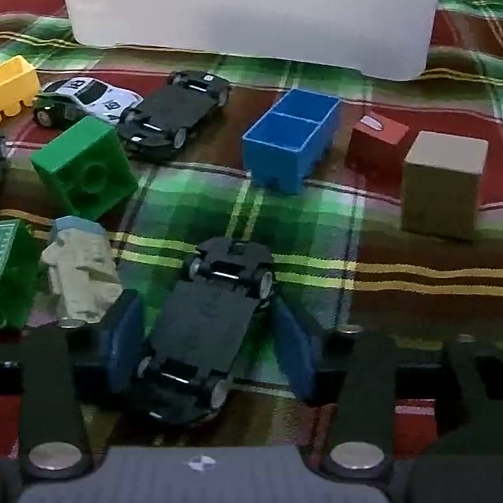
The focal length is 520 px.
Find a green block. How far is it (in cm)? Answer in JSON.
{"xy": [83, 167], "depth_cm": 19.4}
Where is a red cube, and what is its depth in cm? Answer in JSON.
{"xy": [379, 145], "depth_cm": 20.9}
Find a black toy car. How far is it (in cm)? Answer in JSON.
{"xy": [160, 123], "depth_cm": 22.4}
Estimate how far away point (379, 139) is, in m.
0.208
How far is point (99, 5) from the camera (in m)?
0.322
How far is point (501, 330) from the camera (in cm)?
14.5
